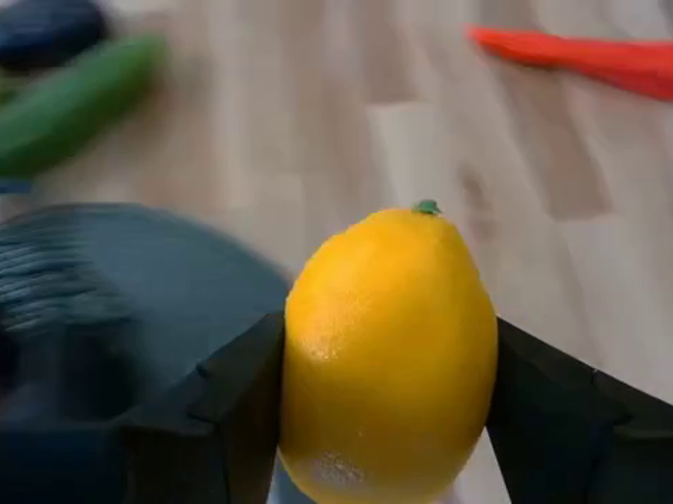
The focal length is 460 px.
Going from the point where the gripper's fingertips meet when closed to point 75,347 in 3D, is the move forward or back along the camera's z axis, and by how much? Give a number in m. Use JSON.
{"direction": "forward", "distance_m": 0.107}

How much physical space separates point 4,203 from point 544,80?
36.3 centimetres

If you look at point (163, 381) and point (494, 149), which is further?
point (494, 149)

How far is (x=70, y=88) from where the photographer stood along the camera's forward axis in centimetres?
27.4

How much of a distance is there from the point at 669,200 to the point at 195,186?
296mm

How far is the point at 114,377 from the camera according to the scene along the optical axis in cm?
23.8

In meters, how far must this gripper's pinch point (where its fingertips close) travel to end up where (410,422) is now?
0.031

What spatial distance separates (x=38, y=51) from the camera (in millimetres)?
301

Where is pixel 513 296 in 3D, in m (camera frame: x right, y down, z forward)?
(0.103, 0.026, 0.260)

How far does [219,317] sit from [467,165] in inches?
7.03

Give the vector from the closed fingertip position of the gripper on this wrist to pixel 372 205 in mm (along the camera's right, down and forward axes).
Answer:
(10, -49, 173)

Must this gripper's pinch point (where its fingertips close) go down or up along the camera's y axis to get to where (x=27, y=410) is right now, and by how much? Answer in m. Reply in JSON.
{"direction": "down", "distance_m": 0.047}

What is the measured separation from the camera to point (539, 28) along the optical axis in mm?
318

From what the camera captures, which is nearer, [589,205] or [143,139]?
[589,205]

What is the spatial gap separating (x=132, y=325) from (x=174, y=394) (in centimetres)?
22.0

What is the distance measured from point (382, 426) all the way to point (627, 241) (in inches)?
9.94

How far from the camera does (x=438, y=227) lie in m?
0.091

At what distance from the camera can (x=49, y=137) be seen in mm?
276

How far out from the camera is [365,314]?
3.21 inches

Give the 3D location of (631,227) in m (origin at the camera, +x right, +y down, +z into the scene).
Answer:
(0.179, -0.015, 0.269)

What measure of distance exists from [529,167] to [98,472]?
0.295 m

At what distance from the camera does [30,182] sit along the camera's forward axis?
0.960ft

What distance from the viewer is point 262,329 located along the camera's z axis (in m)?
0.093

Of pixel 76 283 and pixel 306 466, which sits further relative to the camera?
pixel 76 283

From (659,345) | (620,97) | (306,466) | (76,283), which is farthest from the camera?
(620,97)

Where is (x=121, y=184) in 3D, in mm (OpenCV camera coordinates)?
(-138, -44, 294)

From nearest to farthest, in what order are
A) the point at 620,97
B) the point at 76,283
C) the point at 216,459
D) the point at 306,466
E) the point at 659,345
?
the point at 216,459, the point at 306,466, the point at 659,345, the point at 76,283, the point at 620,97
